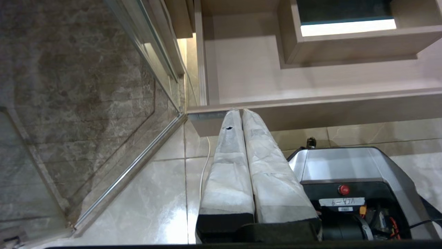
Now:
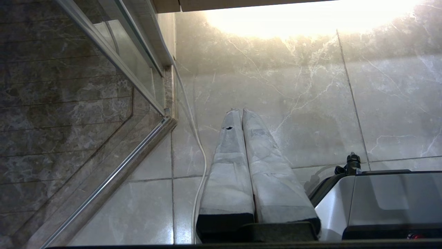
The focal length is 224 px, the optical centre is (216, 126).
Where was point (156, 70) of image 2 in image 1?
[173, 77]
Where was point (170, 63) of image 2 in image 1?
[183, 73]
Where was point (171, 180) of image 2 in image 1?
[184, 159]
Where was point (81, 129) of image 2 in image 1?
[116, 122]
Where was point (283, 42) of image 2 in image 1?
hidden
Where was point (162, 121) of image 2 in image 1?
[177, 115]
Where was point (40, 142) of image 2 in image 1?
[86, 131]
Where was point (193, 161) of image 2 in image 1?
[200, 146]
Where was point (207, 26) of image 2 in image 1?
hidden
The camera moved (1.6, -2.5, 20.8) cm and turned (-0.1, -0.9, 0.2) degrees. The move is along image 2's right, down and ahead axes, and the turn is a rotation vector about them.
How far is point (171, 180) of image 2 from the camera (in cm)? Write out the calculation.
Same point in image 1: (184, 159)
Lens distortion: small
With the camera's turn undone = (184, 159) rotated by (0.1, 0.9, -0.2) degrees = (188, 159)
Parallax in y = 159 - 180 = -21 px
Pixels from centre = 159 - 126 = 33 px
Depth = (focal length · move down - pixels from centre · move ahead) / parallax = (224 · (-2.5) - 33 · 20.8) / (-21) = (-560 - 686.4) / (-21) = -1246.4 / (-21) = 59.4 cm
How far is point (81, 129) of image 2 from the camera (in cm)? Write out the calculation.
Same point in image 1: (116, 122)
Lens distortion: small
With the camera's turn undone = (116, 122) rotated by (0.1, 0.9, -0.2) degrees = (120, 122)
Parallax in x = 120 - 81 = 39 px
Pixels from centre = 120 - 216 = -96 px
Depth = (focal length · move right - pixels from centre · move ahead) / parallax = (224 · 1.6 - (-96) · 20.8) / 39 = (358.4 - (-1996.8)) / 39 = 2355.2 / 39 = 60.4 cm
